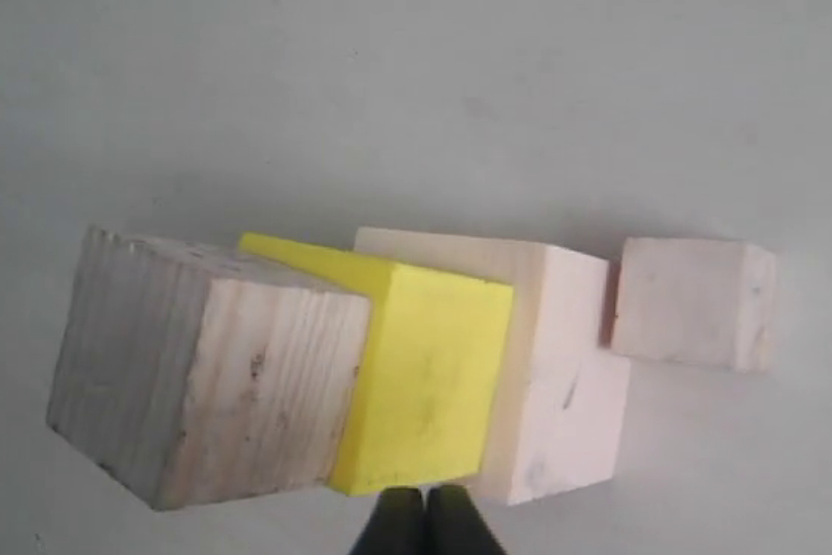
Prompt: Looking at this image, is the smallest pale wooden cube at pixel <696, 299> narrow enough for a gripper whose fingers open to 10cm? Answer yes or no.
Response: Yes

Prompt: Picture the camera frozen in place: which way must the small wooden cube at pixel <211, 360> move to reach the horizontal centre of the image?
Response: right

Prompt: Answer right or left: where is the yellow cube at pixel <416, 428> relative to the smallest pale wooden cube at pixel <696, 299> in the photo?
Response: left

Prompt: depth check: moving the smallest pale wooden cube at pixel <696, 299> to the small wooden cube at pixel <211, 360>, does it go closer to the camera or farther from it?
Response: closer

